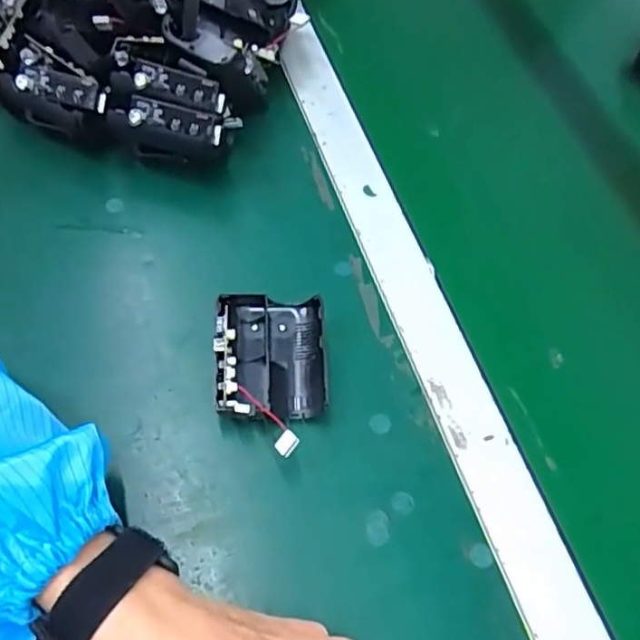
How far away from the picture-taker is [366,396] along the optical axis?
0.388 metres

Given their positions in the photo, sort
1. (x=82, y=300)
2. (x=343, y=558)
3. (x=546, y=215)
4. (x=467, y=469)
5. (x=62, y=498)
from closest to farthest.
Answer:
(x=62, y=498) → (x=343, y=558) → (x=467, y=469) → (x=82, y=300) → (x=546, y=215)

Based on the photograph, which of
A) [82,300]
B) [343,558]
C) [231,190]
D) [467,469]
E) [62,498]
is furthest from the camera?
[231,190]

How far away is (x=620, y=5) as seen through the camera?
4.146ft

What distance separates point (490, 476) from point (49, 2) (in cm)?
44.4

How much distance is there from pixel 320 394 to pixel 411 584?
0.121 meters

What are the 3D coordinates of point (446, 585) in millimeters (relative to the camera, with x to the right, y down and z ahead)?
(71, 150, 336)

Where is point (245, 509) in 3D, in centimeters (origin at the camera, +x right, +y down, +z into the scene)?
(-4.4, 11.1, 34.3)

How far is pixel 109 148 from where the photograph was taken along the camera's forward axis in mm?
466

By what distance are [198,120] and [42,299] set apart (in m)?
0.164

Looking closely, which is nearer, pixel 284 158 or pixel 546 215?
pixel 284 158

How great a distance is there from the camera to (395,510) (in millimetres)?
353

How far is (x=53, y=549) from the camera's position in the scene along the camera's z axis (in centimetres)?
23.0

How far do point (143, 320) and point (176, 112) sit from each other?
0.146m

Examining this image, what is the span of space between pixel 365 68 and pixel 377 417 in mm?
481

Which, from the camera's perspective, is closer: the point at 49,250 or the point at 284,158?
the point at 49,250

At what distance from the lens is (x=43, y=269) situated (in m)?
0.418

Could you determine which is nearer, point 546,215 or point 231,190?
point 231,190

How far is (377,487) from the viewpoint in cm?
36.0

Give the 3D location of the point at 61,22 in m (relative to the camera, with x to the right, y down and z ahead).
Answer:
(-0.189, -0.215, 0.447)

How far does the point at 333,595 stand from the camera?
12.82 inches

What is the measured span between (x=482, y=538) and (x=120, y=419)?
0.745 ft

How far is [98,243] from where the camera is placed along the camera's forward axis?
1.425 ft
